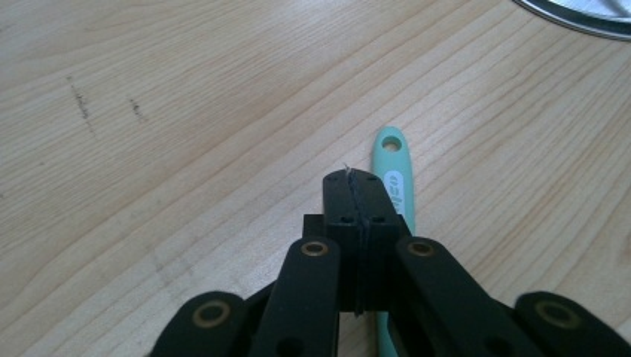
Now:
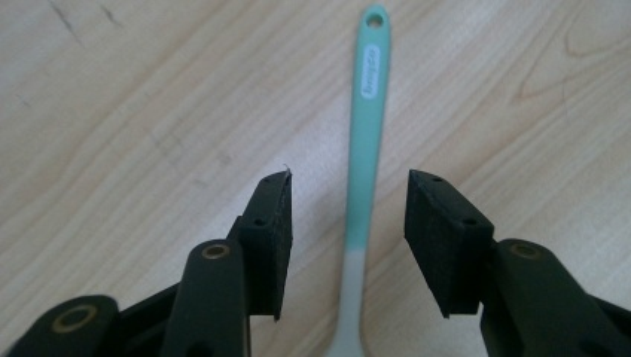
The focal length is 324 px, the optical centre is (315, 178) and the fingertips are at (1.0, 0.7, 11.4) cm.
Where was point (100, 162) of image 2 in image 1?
[74, 285]
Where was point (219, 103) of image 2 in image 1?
[249, 221]
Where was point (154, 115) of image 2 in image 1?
[162, 228]
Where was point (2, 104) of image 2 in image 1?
out of view
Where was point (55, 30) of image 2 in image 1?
[68, 117]
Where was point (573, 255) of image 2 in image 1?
out of view
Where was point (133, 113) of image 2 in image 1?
[135, 223]
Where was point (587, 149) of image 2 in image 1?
out of view
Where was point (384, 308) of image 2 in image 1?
out of view
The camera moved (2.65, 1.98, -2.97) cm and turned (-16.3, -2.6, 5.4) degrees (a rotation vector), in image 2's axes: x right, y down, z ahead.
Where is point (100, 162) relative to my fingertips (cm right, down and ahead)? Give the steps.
Same point in image 1: (74, 285)
Lens distortion: small
Without the rotation = (74, 285) rotated by (16.3, 2.6, -5.4) degrees = (115, 207)
Shift in y = 207 - 162 = 45 px
Pixels from centre = 207 - 178 = 29 px
Depth = (focal length * move down - pixels from centre * move ahead) / shift = (324 * 1.98 - 29 * (-2.97)) / 45 = (641.52 - (-86.13)) / 45 = 727.65 / 45 = 16.2 cm
Right of the camera: about -10.9 cm
Down from the camera: about -0.8 cm
Offset = (right, down, depth) - fingertips = (-10.9, -0.8, 16.2) - (1.0, 0.7, 11.4) = (-11.9, -1.5, 4.8) cm
If I closed now, would that point be between the fingertips? no
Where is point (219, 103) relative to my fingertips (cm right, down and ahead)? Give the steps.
Same point in image 1: (249, 221)
Lens distortion: small
Without the rotation = (249, 221) rotated by (16.3, 2.6, -5.4) degrees = (264, 134)
Shift in x = 264 - 219 = 45 px
Pixels from centre = 264 - 315 = -51 px
Depth = (focal length * move right - pixels from centre * move ahead) / shift = (324 * 2.65 - (-51) * (-2.97)) / 45 = (858.6 - 151.47) / 45 = 707.13 / 45 = 15.7 cm
Right of the camera = (x - centre x) * depth / focal length = (219 - 315) * 15.7 / 324 = -4.7 cm
Down from the camera = (y - centre y) * depth / focal length = (103 - 178) * 15.7 / 324 = -3.6 cm
Offset = (right, down, depth) - fingertips = (-4.7, -3.6, 15.7) - (1.0, 0.7, 11.4) = (-5.7, -4.3, 4.3) cm
If I closed now, would that point be between the fingertips? no
